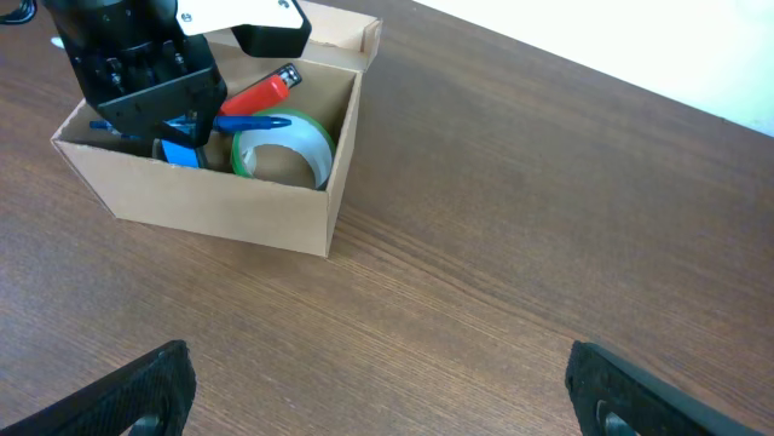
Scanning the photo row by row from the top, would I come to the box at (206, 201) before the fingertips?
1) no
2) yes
2) yes
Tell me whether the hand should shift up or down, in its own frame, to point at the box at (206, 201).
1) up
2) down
2) down
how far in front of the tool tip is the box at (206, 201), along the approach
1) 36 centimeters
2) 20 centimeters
2) 20 centimeters
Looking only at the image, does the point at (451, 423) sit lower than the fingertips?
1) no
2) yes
2) yes
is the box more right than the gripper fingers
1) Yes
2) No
2) No
